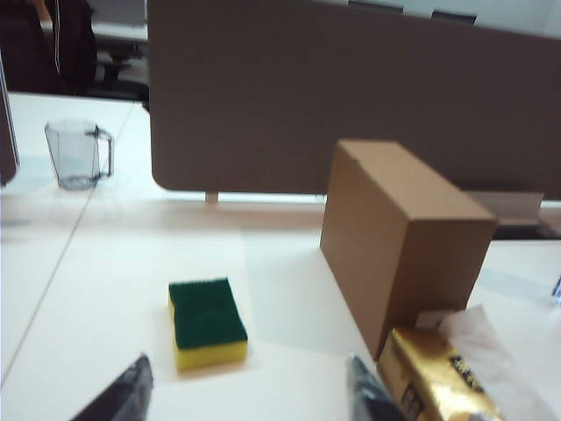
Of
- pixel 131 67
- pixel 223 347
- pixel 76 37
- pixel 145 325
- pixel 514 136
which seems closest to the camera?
pixel 223 347

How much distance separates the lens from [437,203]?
39.3 centimetres

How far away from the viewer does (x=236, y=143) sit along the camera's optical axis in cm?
67.2

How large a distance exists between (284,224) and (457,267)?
34.7 centimetres

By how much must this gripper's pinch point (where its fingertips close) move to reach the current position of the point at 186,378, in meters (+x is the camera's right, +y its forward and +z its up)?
(-0.088, 0.288, -0.122)

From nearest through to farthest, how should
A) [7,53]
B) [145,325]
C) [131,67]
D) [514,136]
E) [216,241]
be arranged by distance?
1. [145,325]
2. [216,241]
3. [514,136]
4. [7,53]
5. [131,67]

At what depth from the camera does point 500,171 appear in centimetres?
82.2

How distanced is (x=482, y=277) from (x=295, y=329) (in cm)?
33.0

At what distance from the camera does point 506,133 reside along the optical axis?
2.558ft

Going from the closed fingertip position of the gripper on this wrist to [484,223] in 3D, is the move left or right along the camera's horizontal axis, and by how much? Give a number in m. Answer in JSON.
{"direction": "right", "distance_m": 0.192}

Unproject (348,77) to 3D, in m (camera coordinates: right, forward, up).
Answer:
(0.100, 0.658, 0.221)

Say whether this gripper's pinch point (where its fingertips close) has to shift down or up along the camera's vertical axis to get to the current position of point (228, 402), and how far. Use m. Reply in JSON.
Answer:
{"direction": "down", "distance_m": 0.137}

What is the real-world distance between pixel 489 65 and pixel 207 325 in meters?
0.644

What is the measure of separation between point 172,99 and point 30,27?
2174mm

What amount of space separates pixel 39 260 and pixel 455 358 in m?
0.500

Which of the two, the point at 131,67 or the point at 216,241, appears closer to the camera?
the point at 216,241

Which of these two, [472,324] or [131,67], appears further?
[131,67]

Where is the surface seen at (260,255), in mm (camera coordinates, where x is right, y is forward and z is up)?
(-41, 591, -66)

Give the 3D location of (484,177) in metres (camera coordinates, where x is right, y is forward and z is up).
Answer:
(0.402, 0.820, 0.070)

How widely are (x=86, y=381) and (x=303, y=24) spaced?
0.540 m

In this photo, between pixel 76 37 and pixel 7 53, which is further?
pixel 76 37

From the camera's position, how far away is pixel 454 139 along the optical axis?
0.761 m

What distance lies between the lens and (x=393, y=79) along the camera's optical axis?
67.6 cm

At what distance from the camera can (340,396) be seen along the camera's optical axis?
1.274 ft

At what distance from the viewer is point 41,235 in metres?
0.564

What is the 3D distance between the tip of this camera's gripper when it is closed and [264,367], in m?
0.336

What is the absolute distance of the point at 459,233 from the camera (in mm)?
373
